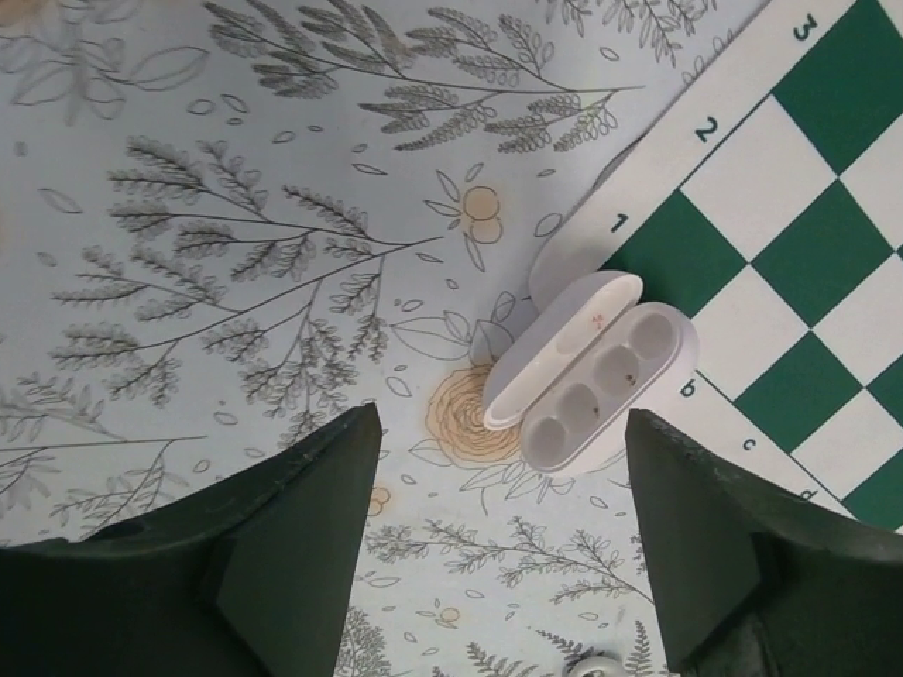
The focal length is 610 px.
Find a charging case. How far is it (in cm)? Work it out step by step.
Pixel: (586, 374)
Edge pixels: (522, 449), (654, 302)
Span in pixels = √((654 − 522)² + (449 − 302)²) = 198 px
Physical span ≈ 6.2 cm
Depth = focal length × physical span ÷ span in pixels = 610 × 6.2 ÷ 198 = 19.1 cm
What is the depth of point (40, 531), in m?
0.20
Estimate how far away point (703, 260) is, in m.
0.19
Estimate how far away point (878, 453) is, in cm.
23.8
